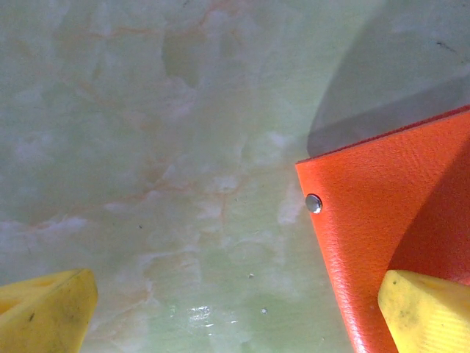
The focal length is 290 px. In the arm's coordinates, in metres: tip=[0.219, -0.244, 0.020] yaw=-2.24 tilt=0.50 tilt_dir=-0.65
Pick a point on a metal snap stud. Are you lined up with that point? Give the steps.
Metal snap stud: pixel (312, 200)
Spot straight below the gripper: (238, 258)
Gap right in the picture ≈ 0.023 m
Gap up in the picture ≈ 0.022 m
Picture right, in the arm's axes = (cos(yaw), sin(yaw)) = (cos(-2.24), sin(-2.24)) = (-0.620, -0.784)
Picture up, in the arm's axes = (-sin(yaw), cos(yaw)) = (0.784, -0.620)
Move = gap right * picture right + gap up * picture up = 0.023 * (-0.620, -0.784) + 0.022 * (0.784, -0.620) = (0.003, -0.032) m
Target = tip + move = (0.219, -0.244) + (0.003, -0.032) = (0.222, -0.276) m
Length of the move = sqrt(0.003^2 + (-0.032)^2) = 0.032 m
Lined up (within 0.02 m)? 0.032 >= 0.02, so no
